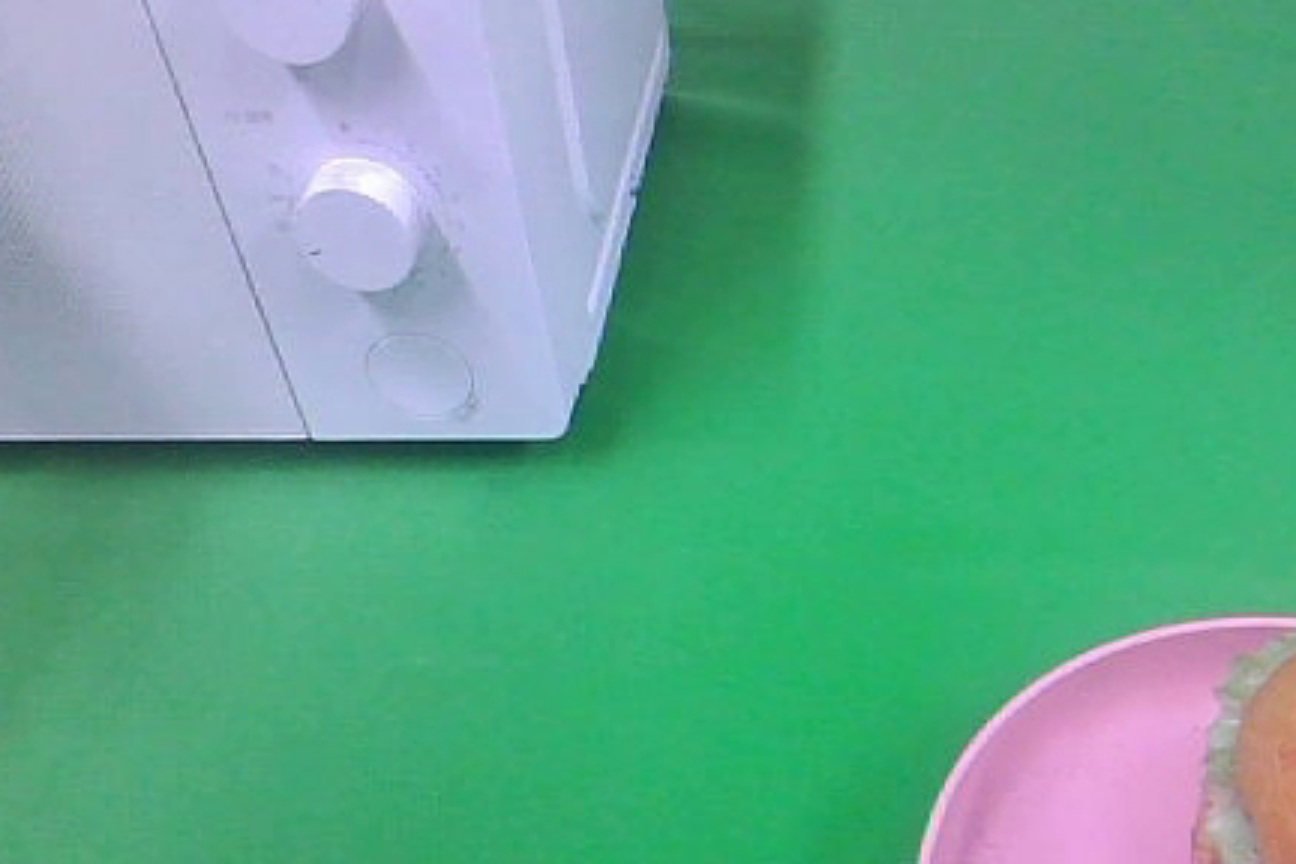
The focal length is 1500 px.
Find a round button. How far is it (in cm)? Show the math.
Position in the image: (289, 4)
Opposite edges: (217, 9), (361, 9)
Size in the image = 361 − 217 = 144 px
Physical size ≈ 3.7 cm
Distance from the camera = focal length × physical size ÷ size in the image = 1500 × 3.7 ÷ 144 = 38.5 cm
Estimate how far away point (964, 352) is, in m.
0.57
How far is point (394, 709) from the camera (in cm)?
46.7
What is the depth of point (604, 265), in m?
0.56
